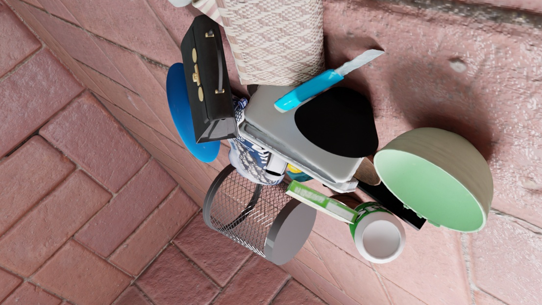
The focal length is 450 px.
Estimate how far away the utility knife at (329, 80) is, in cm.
59.5
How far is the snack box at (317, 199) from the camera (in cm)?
87.1
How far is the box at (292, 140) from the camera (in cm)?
72.5
